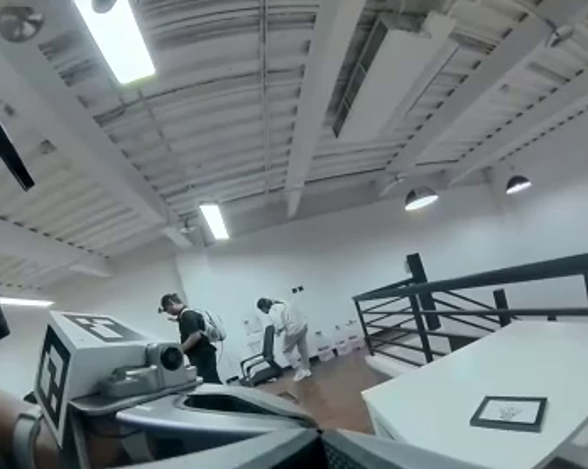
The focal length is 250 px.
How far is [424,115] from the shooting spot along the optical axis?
3.13 meters

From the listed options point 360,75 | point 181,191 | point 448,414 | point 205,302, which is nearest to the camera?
point 448,414

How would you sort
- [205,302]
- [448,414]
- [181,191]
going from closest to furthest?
[448,414]
[181,191]
[205,302]

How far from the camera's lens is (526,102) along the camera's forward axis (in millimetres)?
2895

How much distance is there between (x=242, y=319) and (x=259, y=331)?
342 millimetres

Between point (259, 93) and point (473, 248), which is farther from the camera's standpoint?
point (473, 248)

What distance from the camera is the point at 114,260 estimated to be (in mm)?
4078

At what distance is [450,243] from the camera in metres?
4.63

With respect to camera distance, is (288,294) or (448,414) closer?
(448,414)

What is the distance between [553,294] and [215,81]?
5.87 meters

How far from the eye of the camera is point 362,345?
13.182 feet

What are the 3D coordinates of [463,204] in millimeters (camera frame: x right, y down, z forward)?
(3603, -795, 4930)

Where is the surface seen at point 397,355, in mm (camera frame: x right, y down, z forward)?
(1160, 1313, 2469)

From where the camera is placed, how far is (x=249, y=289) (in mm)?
4218

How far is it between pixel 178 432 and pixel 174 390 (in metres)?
0.07

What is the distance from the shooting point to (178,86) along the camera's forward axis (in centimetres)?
189.4

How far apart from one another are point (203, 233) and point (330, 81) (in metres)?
3.19

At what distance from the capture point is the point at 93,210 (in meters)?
2.74

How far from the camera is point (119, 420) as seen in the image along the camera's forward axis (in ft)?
0.37

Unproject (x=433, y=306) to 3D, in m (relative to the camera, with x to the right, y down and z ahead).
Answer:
(2.013, 0.968, 3.249)

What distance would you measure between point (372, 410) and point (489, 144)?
5.16 meters

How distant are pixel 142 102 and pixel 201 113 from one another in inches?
20.79

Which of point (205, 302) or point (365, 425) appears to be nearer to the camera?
point (365, 425)
